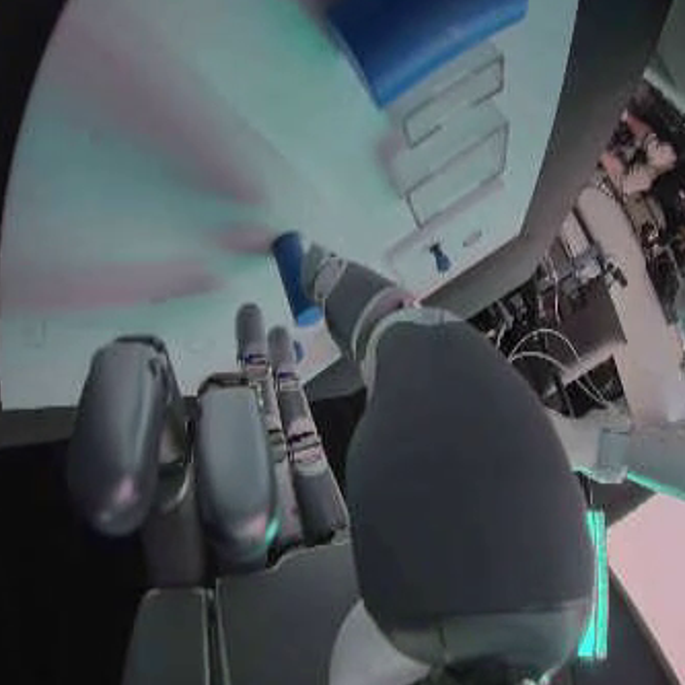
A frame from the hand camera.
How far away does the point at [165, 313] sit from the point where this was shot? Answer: 15.6 cm
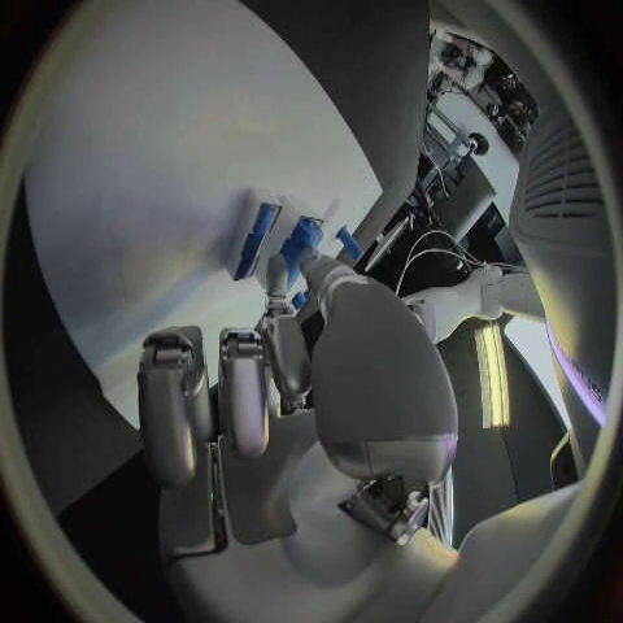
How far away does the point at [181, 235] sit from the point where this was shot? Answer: 7.7 cm
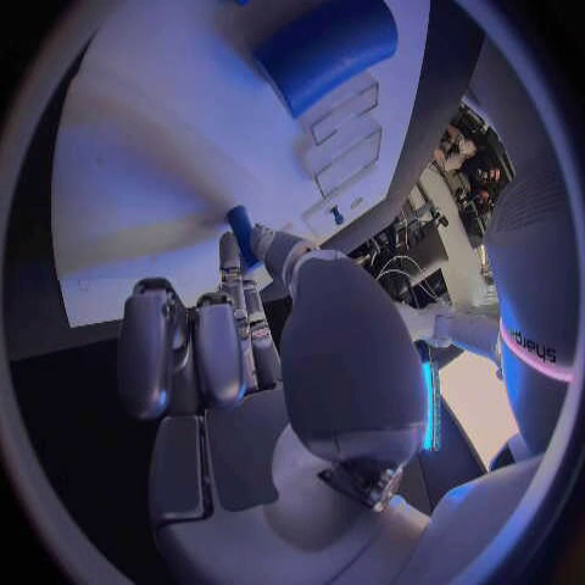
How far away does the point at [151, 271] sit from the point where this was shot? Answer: 13.2 cm
